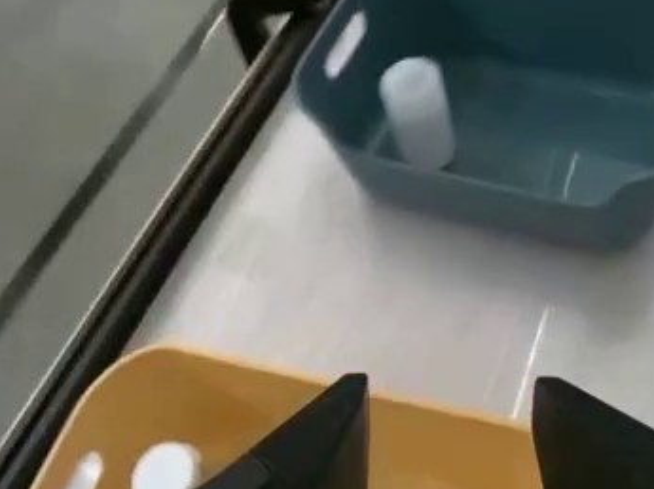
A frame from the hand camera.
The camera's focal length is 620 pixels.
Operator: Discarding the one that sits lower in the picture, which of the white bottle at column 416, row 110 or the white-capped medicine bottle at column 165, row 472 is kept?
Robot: The white bottle
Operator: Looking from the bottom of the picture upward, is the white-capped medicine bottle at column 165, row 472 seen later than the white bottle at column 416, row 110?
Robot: No
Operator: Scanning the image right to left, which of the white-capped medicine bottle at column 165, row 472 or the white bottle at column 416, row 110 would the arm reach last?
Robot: The white-capped medicine bottle
